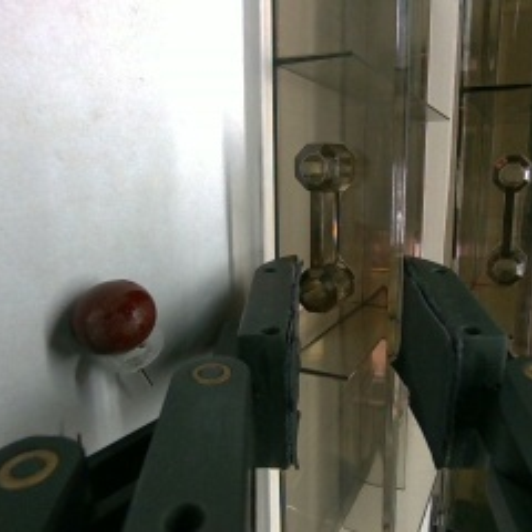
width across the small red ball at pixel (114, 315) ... 1.1 centimeters
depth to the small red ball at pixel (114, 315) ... 6.4 centimeters
